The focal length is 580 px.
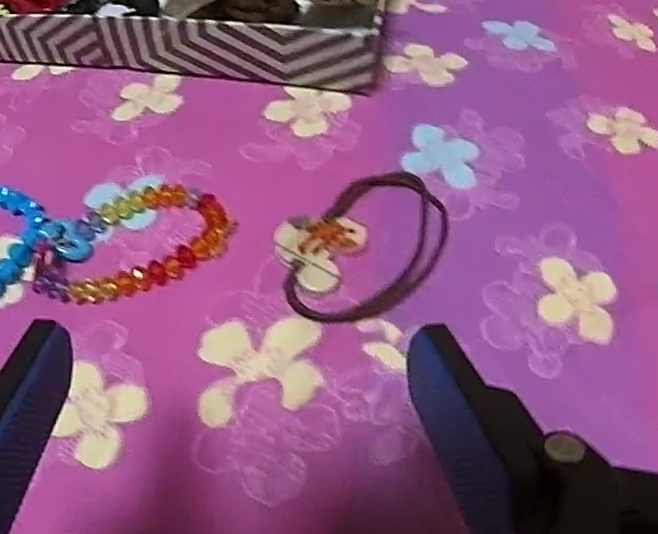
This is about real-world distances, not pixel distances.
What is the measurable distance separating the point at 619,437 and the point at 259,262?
15.3 cm

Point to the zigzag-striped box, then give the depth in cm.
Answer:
[149, 51], 27.3 cm

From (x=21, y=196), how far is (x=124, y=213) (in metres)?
0.05

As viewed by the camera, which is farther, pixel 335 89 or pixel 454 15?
pixel 454 15

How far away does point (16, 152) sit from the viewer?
253mm

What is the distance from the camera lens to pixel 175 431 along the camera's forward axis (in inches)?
7.20

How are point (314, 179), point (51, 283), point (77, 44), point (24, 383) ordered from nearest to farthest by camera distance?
1. point (24, 383)
2. point (51, 283)
3. point (314, 179)
4. point (77, 44)

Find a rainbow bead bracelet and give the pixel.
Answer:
(158, 238)

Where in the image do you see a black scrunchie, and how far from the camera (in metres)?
[116,0], 0.322 metres

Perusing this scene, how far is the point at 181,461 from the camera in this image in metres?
0.18

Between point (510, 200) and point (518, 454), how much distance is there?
0.18 metres

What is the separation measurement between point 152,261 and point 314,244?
6.3 centimetres

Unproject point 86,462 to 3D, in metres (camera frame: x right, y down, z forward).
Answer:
(-0.079, 0.069, 0.174)

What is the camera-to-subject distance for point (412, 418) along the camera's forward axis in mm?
188

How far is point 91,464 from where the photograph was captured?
174 millimetres

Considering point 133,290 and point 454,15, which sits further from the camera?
point 454,15

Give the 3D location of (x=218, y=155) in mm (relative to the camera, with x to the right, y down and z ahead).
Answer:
(-50, -51, 255)

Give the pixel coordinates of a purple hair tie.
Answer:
[359,257]

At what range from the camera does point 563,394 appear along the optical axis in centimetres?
19.2

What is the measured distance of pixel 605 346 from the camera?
0.20m

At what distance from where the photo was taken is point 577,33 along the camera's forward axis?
32.0 cm

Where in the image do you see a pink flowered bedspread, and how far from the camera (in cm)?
(589,140), 26.4 cm
